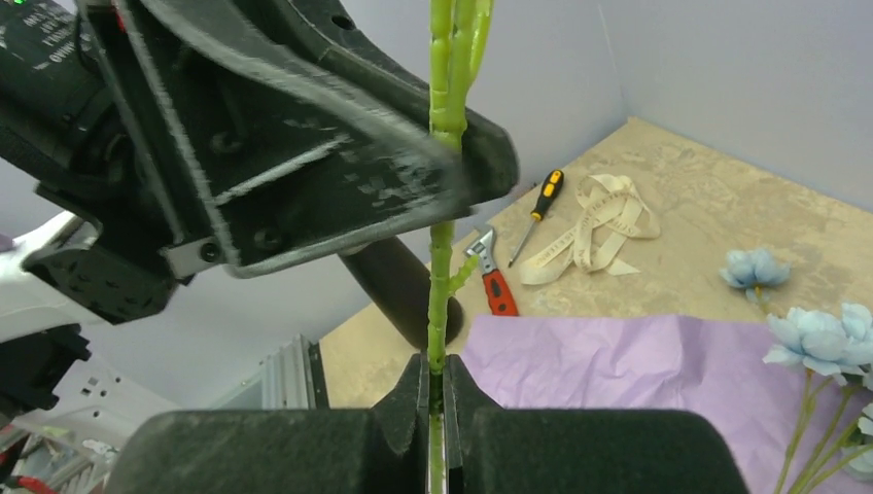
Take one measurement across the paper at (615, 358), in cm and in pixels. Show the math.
True size ≈ 34.3 cm
Endpoints: (494, 316), (795, 421)
Apparent size = √((795 − 494)² + (421 − 316)²) = 319 px
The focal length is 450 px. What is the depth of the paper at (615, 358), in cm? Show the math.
Distance from the camera = focal length × true size ÷ apparent size = 450 × 34.3 ÷ 319 = 48.4 cm
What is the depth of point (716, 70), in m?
0.570
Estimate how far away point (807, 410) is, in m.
0.397
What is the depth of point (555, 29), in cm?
69.7
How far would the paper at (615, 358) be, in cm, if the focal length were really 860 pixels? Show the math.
Distance from the camera = focal length × true size ÷ apparent size = 860 × 34.3 ÷ 319 = 92.5 cm
